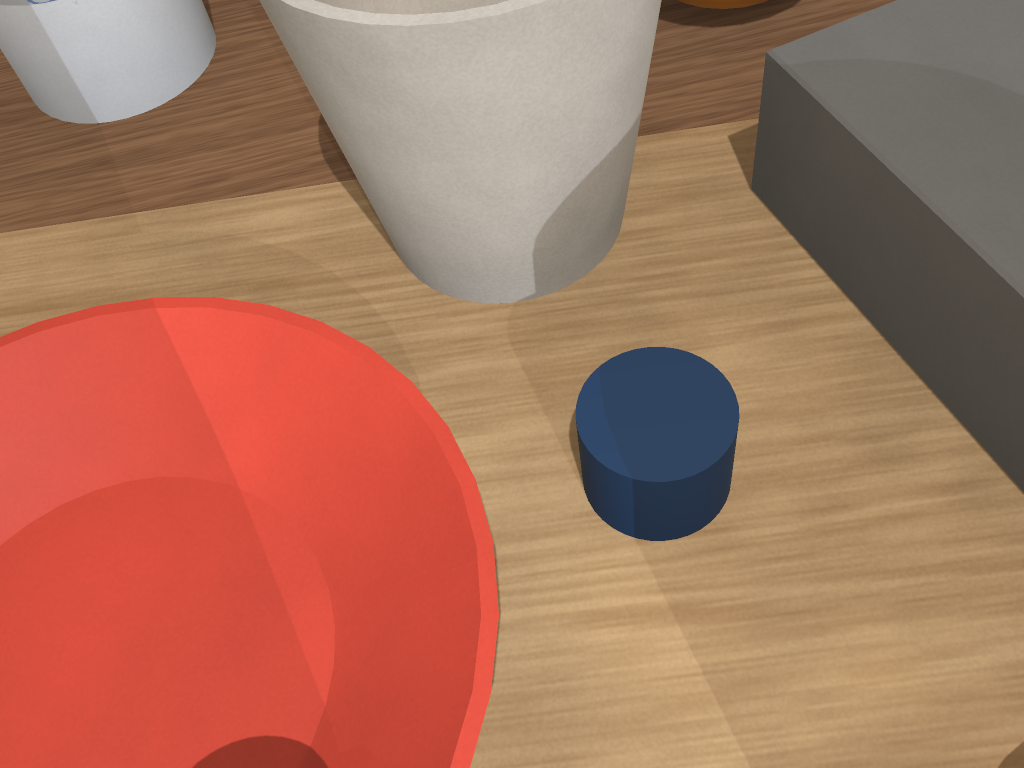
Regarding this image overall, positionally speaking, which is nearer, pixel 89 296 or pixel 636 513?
pixel 636 513

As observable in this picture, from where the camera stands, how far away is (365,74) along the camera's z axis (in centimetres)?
17.5

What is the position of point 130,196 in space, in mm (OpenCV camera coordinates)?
(-106, -52, 275)

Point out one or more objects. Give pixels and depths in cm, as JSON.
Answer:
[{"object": "cylinder", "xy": [657, 442], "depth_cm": 18.2}]

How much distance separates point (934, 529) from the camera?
19.1 cm

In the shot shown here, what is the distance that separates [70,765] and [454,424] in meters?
0.098

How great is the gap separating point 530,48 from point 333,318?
95mm

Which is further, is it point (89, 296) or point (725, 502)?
point (89, 296)

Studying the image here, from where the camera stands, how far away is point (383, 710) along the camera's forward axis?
0.172m

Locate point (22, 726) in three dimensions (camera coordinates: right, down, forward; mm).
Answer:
(-91, 64, 185)

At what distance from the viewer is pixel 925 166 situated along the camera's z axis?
0.189 meters

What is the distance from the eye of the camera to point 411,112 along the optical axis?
0.180 m

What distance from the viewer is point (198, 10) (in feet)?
0.984

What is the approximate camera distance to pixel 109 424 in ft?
0.710

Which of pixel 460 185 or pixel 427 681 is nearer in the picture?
pixel 427 681

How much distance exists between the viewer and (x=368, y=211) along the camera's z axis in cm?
26.0

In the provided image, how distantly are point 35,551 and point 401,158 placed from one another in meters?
0.112

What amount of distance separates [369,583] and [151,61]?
0.597 ft
